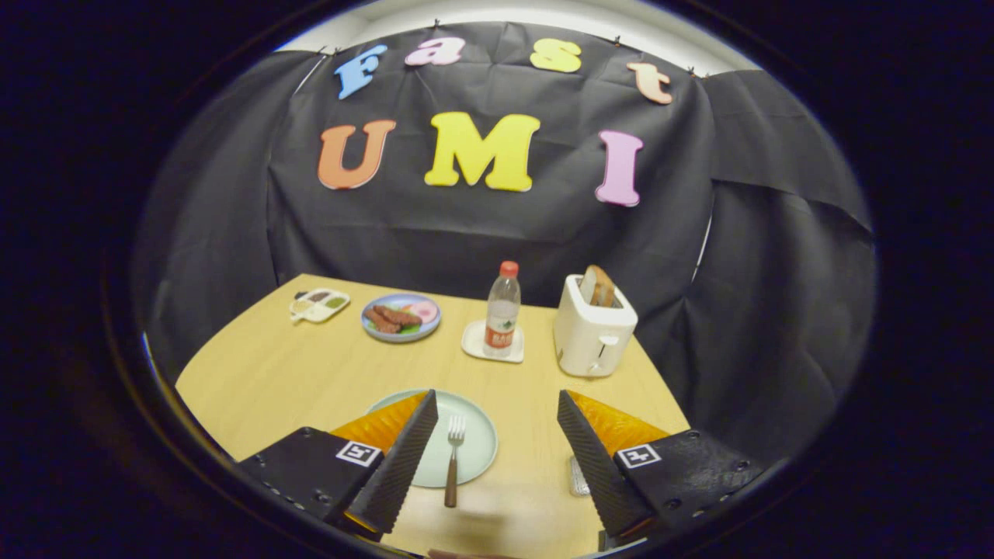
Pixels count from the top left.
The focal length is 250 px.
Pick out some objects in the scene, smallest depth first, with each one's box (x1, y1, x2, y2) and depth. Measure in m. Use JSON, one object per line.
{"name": "light green plate", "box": [367, 389, 498, 488], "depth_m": 0.287}
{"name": "white toaster", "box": [554, 274, 638, 377], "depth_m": 0.422}
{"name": "plastic bottle", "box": [483, 261, 520, 357], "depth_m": 0.449}
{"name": "bread slice", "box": [579, 265, 614, 307], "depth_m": 0.479}
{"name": "blue plate", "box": [360, 293, 442, 343], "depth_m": 0.646}
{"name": "orange letter", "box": [318, 120, 396, 189], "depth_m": 0.675}
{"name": "yellow letter", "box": [425, 112, 540, 192], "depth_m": 0.678}
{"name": "pink letter", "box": [595, 130, 644, 207], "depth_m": 0.711}

